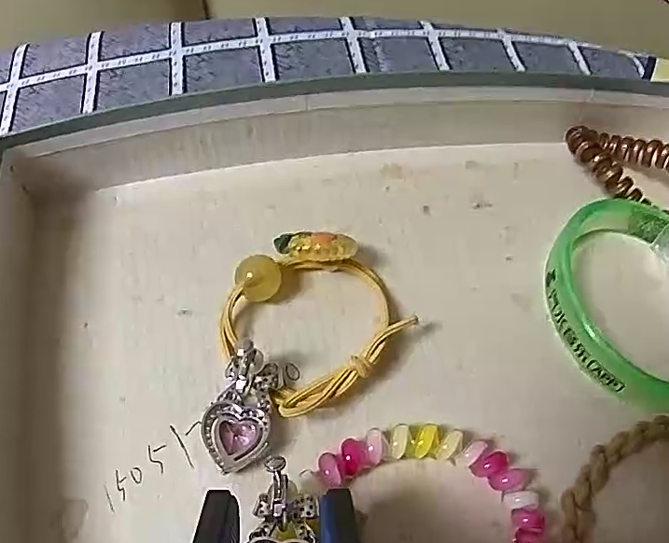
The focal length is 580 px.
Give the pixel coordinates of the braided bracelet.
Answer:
[639, 502]

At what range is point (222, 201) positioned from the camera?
18.9 cm

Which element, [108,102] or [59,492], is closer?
[59,492]

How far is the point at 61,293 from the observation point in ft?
0.55

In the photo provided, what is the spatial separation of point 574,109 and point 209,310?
0.15 m

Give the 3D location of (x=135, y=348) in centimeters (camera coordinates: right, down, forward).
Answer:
(-5.7, 2.1, 15.8)

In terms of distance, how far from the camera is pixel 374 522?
0.443 feet

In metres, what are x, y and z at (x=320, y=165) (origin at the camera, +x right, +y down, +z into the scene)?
(-0.004, -0.037, 0.200)

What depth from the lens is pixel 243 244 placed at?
0.590ft

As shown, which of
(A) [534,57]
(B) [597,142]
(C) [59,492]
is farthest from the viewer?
(A) [534,57]

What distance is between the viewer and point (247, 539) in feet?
0.40

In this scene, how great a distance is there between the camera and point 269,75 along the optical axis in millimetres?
236

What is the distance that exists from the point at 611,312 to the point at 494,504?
0.08 m

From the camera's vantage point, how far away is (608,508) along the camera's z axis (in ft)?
0.46

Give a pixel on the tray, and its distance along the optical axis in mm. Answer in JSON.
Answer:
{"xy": [107, 245], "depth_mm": 178}

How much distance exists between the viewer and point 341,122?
0.19 m

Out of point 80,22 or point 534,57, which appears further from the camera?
point 80,22

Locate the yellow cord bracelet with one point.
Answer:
(308,320)

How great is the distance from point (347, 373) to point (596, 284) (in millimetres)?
94

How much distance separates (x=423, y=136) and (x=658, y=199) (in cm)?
10.1
